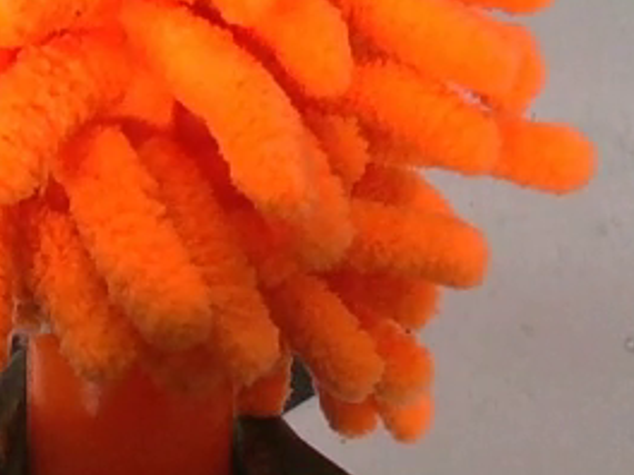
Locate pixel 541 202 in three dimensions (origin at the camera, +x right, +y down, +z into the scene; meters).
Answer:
(0.078, -0.012, 0.358)

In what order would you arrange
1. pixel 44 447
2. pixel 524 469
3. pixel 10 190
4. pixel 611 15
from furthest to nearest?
pixel 611 15
pixel 524 469
pixel 44 447
pixel 10 190

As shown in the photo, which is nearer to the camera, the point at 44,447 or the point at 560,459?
the point at 44,447

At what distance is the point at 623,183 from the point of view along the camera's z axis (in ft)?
1.190

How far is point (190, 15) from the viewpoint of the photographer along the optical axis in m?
0.088

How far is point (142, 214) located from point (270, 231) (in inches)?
0.58

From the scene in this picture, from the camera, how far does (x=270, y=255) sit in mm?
94

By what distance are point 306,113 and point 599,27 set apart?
308 mm

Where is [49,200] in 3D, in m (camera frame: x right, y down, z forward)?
(-0.025, -0.004, 0.087)

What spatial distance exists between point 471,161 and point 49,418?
0.052 metres

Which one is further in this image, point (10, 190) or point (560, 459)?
point (560, 459)

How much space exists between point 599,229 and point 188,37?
0.959 ft

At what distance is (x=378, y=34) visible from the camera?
0.324ft

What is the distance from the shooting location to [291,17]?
90mm

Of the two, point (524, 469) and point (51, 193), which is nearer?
point (51, 193)

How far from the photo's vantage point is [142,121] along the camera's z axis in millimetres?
88

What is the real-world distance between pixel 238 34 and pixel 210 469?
46 millimetres

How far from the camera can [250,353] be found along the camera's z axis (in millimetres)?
90

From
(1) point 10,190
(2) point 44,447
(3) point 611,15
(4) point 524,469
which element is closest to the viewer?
(1) point 10,190

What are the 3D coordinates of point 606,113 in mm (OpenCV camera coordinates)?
(103, -45, 370)

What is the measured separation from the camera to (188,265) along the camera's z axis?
84mm

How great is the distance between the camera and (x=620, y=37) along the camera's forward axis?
0.380m
